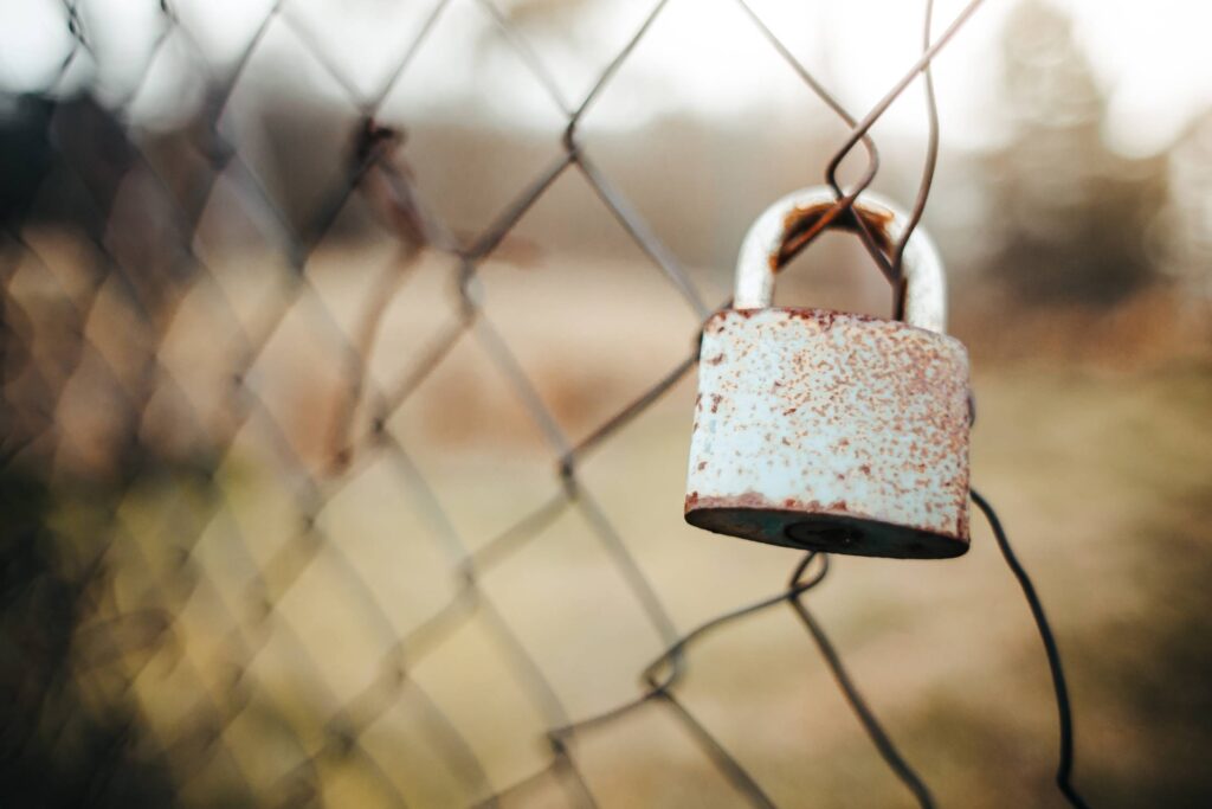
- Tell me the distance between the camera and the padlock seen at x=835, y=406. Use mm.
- Roughly 175 mm.
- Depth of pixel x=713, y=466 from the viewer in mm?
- Roughly 181 mm.
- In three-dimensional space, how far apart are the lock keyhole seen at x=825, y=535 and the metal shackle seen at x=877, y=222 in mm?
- Roughly 62 mm.
